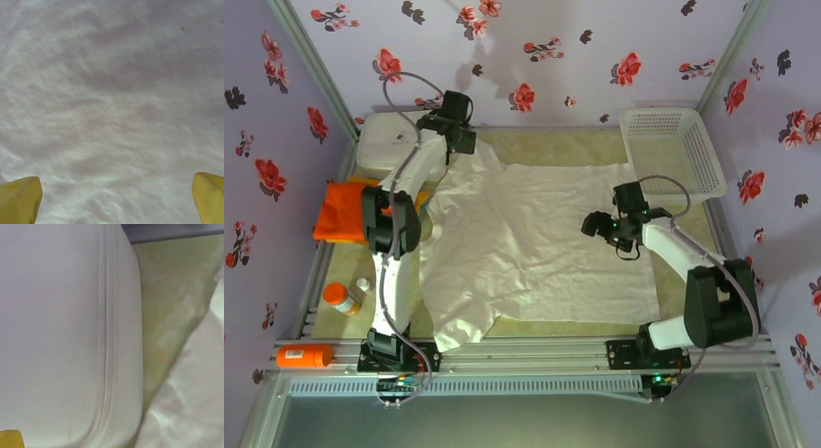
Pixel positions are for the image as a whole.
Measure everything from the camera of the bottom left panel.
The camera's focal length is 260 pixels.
**Would moving the gripper 140 millimetres in its pointing direction leave it still before the white box at (28, 320)? Write 1 for yes and 0 for no.**
0

**How far sideways must you move the gripper to be aligned with the white box at (28, 320)? No need to be exact. Use a full sentence.**
The side-to-side move that centers the gripper on the white box at (28, 320) is 85 millimetres to the left.

